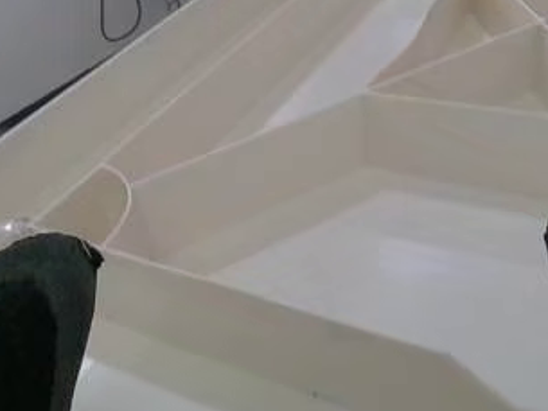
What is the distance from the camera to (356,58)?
0.354 meters

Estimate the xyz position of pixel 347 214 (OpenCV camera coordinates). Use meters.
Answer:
(0.025, 0.003, 0.250)

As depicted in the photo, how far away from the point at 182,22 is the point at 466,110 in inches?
5.81

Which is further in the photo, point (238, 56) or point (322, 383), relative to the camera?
point (238, 56)

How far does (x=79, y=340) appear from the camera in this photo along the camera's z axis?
95 mm

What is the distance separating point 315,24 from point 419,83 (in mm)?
121

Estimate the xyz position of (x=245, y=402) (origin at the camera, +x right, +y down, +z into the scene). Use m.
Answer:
(-0.008, 0.053, 0.202)

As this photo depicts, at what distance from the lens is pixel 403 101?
24.6cm

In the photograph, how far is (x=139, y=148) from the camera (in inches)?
10.58

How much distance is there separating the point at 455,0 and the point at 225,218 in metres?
0.162

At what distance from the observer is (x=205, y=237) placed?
0.253 metres

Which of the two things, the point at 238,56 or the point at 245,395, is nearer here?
the point at 245,395

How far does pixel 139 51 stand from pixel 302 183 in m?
0.103

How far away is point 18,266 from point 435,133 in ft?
0.607

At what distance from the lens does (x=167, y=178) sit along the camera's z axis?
0.793 feet

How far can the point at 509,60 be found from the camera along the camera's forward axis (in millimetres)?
269

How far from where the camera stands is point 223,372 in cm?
21.0

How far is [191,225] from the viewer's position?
0.250 metres

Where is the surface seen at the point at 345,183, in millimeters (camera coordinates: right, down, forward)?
(26, -8, 262)
